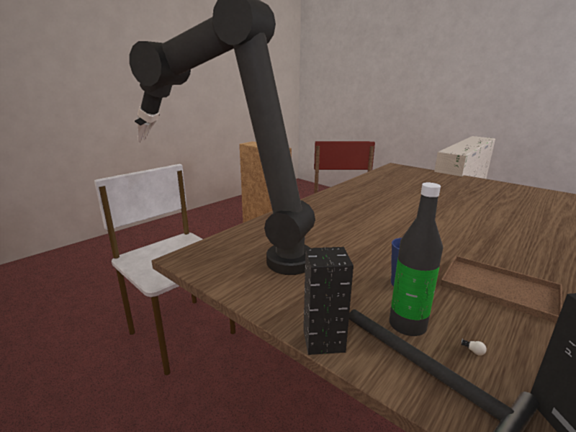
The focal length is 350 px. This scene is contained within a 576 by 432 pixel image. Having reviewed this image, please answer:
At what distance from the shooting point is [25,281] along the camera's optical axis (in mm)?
2304

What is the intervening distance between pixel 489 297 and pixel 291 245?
47.1 cm

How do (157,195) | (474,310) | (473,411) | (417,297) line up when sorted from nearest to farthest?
(473,411)
(417,297)
(474,310)
(157,195)

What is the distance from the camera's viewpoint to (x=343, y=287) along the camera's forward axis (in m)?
0.59

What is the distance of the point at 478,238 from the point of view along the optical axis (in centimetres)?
109.7

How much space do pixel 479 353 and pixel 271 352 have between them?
4.118 ft

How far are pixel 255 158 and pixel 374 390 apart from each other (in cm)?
217.6

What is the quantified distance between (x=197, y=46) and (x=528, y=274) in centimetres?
99.6

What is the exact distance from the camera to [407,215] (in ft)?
4.17

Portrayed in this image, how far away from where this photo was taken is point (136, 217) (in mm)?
1692

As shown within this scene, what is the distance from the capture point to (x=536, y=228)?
3.841ft

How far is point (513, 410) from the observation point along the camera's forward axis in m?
0.51

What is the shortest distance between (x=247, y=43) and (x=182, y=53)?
165 mm

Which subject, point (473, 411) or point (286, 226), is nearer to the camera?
point (473, 411)

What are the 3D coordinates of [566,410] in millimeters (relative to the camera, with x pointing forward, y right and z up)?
(487, 391, -273)

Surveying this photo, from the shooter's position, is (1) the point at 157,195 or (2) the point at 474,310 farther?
(1) the point at 157,195

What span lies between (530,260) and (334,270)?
722 mm

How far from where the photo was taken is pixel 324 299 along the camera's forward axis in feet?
1.95

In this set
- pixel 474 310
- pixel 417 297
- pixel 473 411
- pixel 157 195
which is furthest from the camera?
pixel 157 195

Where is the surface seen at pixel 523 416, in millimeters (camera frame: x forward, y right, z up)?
(500, 340, -289)

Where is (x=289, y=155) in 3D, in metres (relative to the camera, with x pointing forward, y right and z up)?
(0.840, 0.004, 0.148)

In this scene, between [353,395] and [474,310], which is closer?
[353,395]

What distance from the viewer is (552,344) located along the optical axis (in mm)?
505
